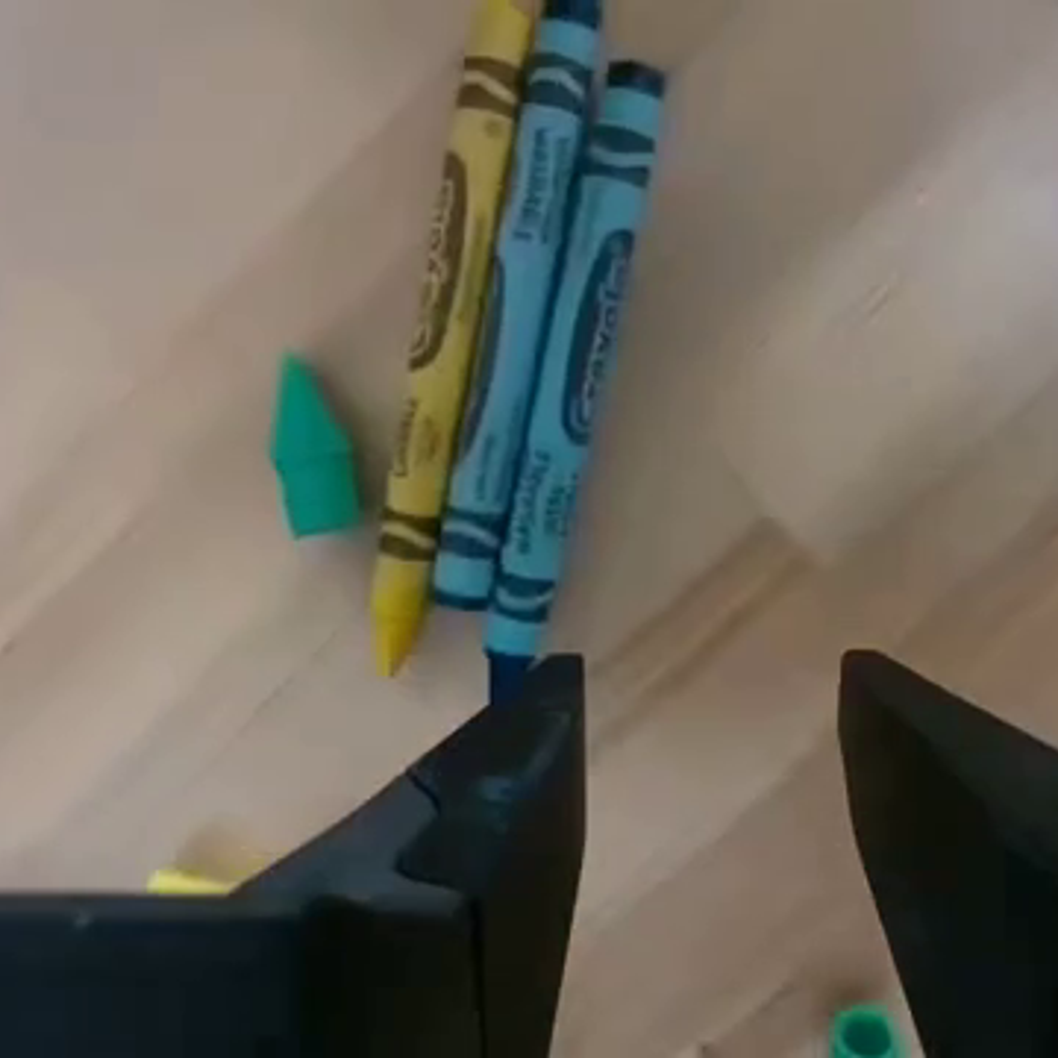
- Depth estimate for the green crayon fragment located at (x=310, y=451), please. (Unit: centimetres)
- Roughly 13.3 cm.
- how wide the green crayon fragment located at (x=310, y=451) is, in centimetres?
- Just about 1.2 cm.
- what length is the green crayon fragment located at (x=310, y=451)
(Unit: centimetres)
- Estimated 2.5 cm.
